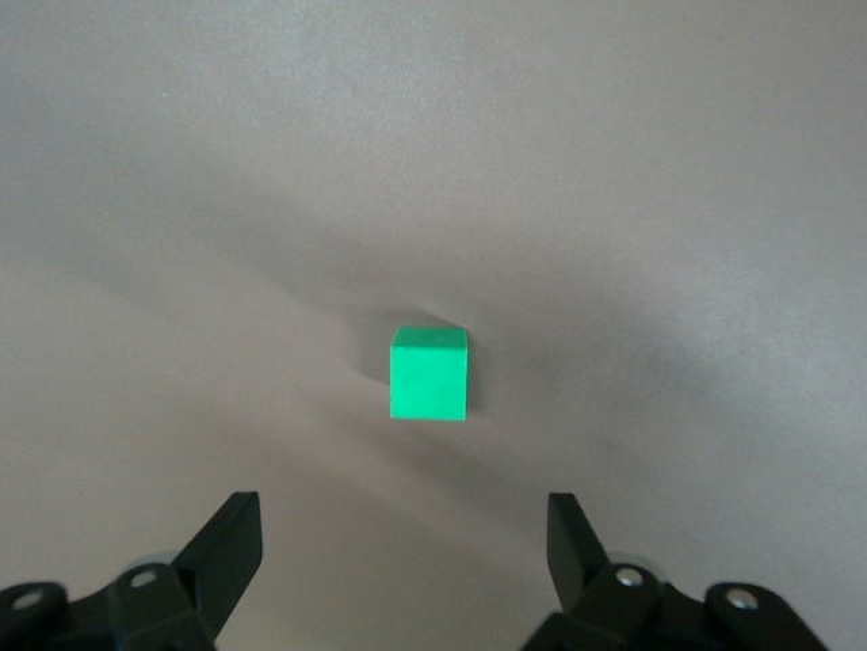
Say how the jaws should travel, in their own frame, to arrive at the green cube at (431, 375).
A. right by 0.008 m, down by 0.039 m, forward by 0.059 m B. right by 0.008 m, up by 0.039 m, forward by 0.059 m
B.
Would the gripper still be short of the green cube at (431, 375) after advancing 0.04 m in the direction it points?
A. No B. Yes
B.
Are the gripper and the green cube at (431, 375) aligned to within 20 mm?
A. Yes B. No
B.
